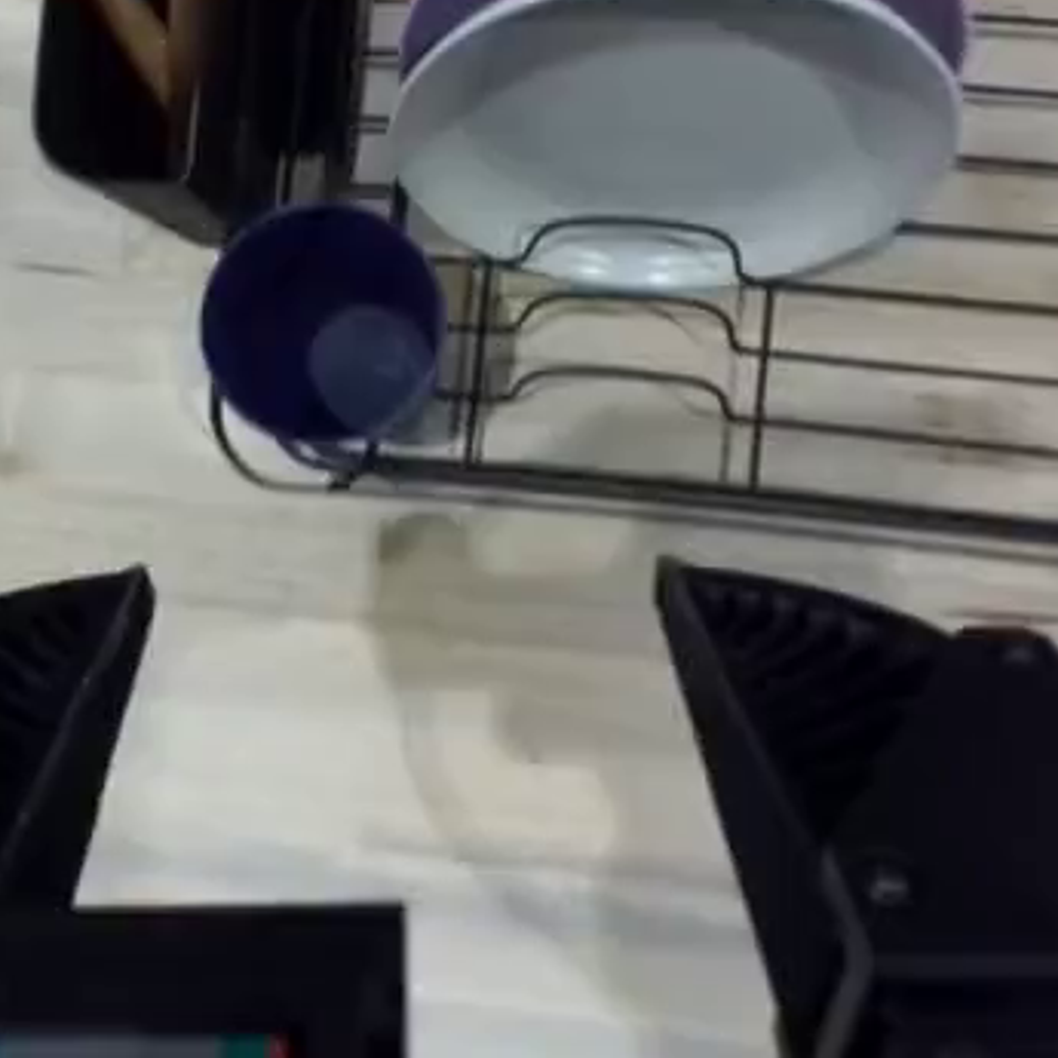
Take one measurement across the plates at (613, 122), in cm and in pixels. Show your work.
True size ≈ 17.0 cm
Opposite edges: (391, 122), (958, 122)
Size in pixels = 958 - 391 = 567 px
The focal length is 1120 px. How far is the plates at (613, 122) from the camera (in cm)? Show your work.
Depth = focal length × true size / size in pixels = 1120 × 17.0 / 567 = 33.6 cm
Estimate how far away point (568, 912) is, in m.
0.452
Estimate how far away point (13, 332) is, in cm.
47.7
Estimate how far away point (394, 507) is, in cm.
46.1
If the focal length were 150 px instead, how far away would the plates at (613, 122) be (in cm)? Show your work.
Depth = focal length × true size / size in pixels = 150 × 17.0 / 567 = 4.5 cm
